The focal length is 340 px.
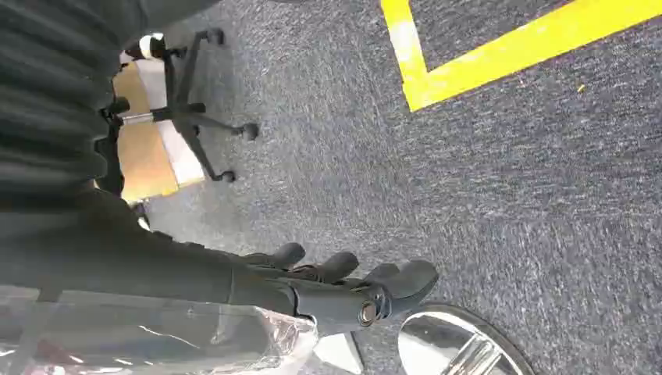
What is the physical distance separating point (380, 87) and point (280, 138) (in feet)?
1.282

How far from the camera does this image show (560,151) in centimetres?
51.5

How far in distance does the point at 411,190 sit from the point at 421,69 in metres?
0.248

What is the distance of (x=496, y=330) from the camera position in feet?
2.291

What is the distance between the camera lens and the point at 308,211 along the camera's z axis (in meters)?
1.017

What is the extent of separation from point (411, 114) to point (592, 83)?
11.45 inches

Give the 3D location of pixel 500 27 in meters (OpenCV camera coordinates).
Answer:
(0.259, -0.249, 0.514)

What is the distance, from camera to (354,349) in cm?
110.3

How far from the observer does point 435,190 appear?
2.269 ft

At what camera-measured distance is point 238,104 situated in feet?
3.560

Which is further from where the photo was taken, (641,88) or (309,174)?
(309,174)

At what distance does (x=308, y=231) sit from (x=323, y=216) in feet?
0.346

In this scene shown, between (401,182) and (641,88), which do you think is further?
(401,182)

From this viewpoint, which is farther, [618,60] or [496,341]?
[496,341]

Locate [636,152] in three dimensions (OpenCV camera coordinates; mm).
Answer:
(414, -50, 454)

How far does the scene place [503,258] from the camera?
63.8 centimetres

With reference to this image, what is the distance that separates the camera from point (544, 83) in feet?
1.638

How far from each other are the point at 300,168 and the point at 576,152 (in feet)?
2.149

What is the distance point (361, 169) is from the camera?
812 mm

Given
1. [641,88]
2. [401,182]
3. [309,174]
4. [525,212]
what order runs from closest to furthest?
1. [641,88]
2. [525,212]
3. [401,182]
4. [309,174]

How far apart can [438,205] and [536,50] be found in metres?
0.325

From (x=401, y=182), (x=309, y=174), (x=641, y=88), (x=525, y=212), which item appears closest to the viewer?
(x=641, y=88)

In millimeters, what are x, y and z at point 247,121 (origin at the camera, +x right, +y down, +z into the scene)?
(-270, -219, 1081)
